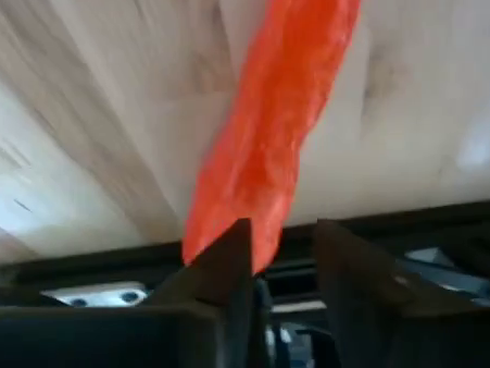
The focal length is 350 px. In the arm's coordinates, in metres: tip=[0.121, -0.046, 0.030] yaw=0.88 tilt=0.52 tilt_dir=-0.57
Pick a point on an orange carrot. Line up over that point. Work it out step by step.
Orange carrot: at (280, 107)
Spot straight below the gripper: (279, 207)
Error right in the image ≈ 0.001 m
Error up in the image ≈ 0.029 m
Image right, in the arm's axes = (cos(yaw), sin(yaw)) = (cos(0.88), sin(0.88)) = (0.637, 0.771)
Image up, in the arm's axes = (-sin(yaw), cos(yaw)) = (-0.771, 0.637)
Move = error right × image right + error up × image up = 0.001 × (0.637, 0.771) + 0.029 × (-0.771, 0.637) = (-0.022, 0.019) m
Goal = tip + move = (0.121, -0.046) + (-0.022, 0.019) = (0.099, -0.027) m
Length of the move = √((-0.022)² + 0.019²) = 0.029 m
Lined up before the move (within 0.02 m)? 0.029 ≥ 0.02, so no
